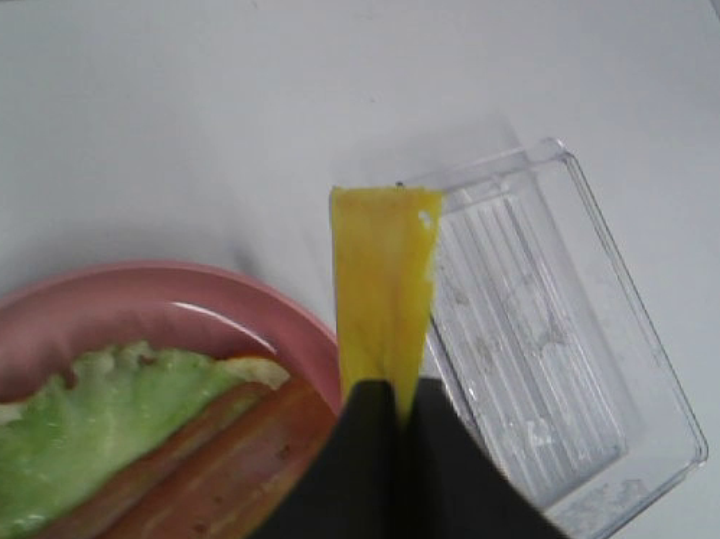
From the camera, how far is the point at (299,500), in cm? 8.2 cm.
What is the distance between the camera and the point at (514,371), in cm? 40.2 cm.
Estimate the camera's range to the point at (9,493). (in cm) 26.4 cm.
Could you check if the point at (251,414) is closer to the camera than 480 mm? Yes.
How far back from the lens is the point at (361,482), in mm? 86 mm.
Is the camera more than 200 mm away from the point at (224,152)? Yes.
